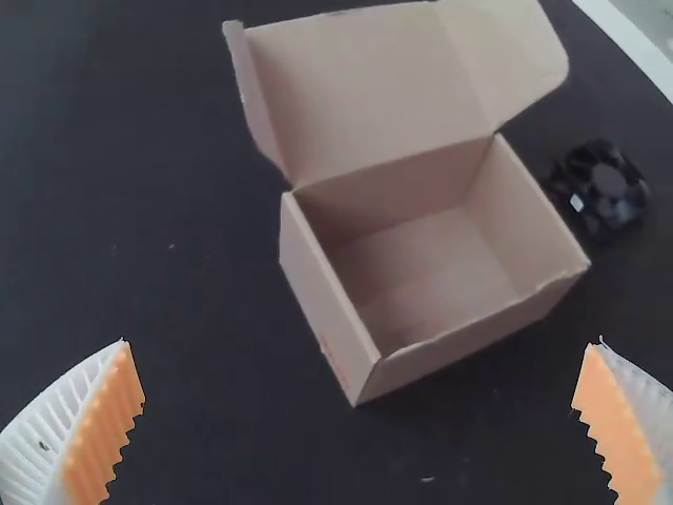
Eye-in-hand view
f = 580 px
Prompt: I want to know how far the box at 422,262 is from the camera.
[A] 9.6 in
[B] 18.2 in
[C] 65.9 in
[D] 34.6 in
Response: B

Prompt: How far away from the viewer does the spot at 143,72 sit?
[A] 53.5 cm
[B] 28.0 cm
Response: A

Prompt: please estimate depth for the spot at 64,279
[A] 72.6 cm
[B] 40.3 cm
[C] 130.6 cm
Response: B

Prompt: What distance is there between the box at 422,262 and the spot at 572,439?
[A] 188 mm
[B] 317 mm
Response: A

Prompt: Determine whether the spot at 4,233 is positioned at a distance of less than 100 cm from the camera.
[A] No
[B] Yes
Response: B

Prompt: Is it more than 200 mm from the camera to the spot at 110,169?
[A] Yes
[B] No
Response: A

